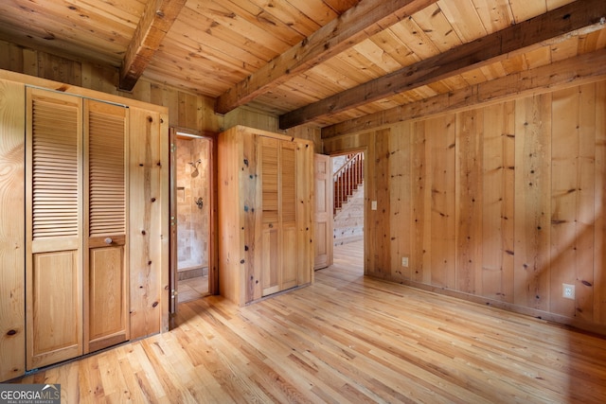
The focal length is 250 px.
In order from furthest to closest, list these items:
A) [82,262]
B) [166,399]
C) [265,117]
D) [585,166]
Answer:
1. [265,117]
2. [585,166]
3. [82,262]
4. [166,399]

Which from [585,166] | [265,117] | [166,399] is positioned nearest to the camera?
[166,399]

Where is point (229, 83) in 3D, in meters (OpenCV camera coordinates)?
(-0.88, -1.41, 2.97)

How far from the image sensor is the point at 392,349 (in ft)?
7.01

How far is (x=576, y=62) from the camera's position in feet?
7.73

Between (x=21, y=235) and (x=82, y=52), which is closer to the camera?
(x=21, y=235)

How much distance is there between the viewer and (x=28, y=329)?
1792mm

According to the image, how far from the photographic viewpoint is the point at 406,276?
147 inches

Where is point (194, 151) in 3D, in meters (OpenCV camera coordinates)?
(-2.05, -0.95, 4.70)

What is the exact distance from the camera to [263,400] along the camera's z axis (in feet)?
5.26

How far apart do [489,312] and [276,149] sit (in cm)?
320

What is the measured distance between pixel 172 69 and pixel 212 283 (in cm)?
263

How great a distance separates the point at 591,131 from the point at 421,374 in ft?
9.19

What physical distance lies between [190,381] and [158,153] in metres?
1.91

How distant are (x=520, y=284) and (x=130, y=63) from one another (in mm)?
4552

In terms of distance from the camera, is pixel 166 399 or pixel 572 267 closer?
pixel 166 399

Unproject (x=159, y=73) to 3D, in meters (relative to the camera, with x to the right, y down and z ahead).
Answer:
(-1.55, -1.40, 2.69)

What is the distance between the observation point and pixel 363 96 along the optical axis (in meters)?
3.02

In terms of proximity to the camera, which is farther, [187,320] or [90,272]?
[187,320]

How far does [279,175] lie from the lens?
3.33 m

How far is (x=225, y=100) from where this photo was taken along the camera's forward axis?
3191mm

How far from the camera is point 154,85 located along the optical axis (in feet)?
9.43

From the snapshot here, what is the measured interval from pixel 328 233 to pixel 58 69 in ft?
13.3
